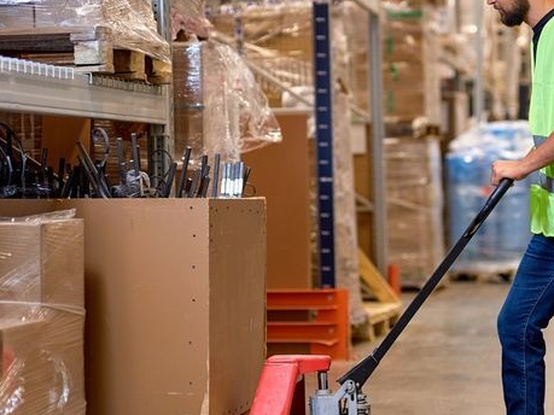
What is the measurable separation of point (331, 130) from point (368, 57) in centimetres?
242

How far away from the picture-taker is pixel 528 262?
430 centimetres

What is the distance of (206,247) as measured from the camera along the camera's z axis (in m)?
4.06

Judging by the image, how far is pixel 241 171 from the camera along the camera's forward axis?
15.8ft

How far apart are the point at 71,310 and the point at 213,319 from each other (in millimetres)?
505

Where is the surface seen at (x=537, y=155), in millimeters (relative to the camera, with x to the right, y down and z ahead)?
(842, -169, 4081)

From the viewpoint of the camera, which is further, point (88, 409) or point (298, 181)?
point (298, 181)

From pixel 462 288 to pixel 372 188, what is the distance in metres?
2.64

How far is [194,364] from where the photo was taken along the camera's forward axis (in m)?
4.10

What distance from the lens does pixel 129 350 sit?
13.6ft

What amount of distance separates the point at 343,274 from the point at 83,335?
4.58 m

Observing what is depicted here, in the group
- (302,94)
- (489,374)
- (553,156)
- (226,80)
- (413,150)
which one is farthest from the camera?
(413,150)

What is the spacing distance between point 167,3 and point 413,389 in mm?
2656

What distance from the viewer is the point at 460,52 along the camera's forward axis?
14.6 m

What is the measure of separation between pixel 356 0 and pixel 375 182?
1.60 meters

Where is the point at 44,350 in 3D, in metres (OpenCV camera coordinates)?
(-0.65, 0.40, 3.64)

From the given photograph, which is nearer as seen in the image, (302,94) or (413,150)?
(302,94)

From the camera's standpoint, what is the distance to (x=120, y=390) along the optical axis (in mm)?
4167

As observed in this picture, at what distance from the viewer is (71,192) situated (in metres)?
4.52

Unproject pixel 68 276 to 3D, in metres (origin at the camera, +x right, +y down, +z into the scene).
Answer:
(-0.61, 0.20, 3.79)

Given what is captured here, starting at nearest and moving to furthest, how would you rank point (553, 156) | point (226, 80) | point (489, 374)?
point (553, 156) < point (226, 80) < point (489, 374)

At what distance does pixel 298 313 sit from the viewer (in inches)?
307

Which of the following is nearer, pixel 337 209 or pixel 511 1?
pixel 511 1
